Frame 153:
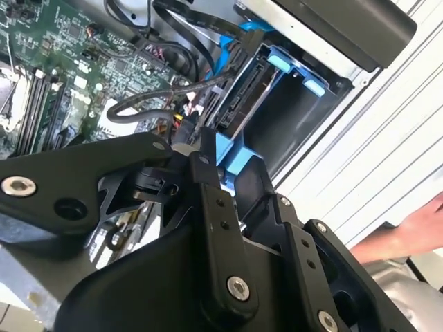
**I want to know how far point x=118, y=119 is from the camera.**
Somewhere near 18.6 centimeters.

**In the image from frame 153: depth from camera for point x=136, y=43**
Its depth is about 32.3 centimeters.

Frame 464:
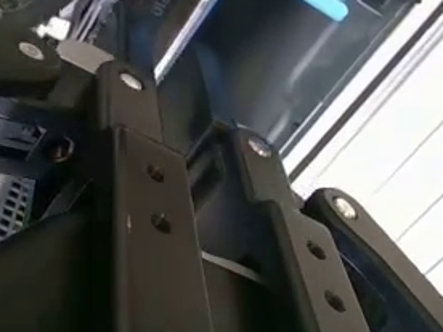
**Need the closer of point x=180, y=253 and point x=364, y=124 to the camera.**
That would be point x=180, y=253.

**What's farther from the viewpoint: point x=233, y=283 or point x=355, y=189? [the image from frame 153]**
Point x=355, y=189 is more distant.

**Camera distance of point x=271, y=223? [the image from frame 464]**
The camera is 10.3 centimeters from point x=271, y=223.

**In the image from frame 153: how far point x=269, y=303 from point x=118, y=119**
Estimated: 15.6 centimeters.

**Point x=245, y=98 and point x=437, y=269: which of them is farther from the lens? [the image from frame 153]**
Point x=437, y=269.

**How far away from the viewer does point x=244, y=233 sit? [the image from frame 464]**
Approximately 10.9 centimeters.

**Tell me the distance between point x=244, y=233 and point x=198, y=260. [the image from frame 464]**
~2.6 centimeters

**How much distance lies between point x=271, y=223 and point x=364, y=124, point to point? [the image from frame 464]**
It comes to 30.0 centimeters.

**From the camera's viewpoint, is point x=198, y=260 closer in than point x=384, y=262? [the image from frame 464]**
yes

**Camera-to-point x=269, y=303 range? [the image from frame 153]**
That's 7.4 centimeters.

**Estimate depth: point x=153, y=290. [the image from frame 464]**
Around 7.4 centimeters.

